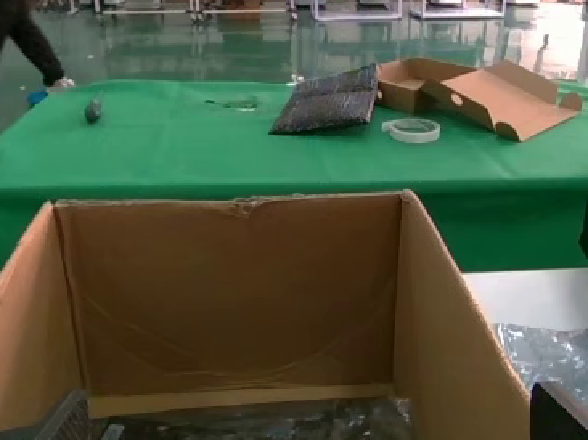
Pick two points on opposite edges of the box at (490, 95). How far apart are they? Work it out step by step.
Actual size ≈ 41.6 cm
Edge pixels: (379, 67), (572, 116)
Size in the image = √((572 - 379)² + (116 - 67)²) = 199 px
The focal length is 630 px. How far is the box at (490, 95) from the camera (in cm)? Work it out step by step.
Depth = focal length × actual size / size in the image = 630 × 41.6 / 199 = 131.7 cm
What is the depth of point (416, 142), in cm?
106.3
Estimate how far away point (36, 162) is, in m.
0.984
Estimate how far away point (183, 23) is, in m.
7.032
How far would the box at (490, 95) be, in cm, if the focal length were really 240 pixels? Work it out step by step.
Depth = focal length × actual size / size in the image = 240 × 41.6 / 199 = 50.2 cm
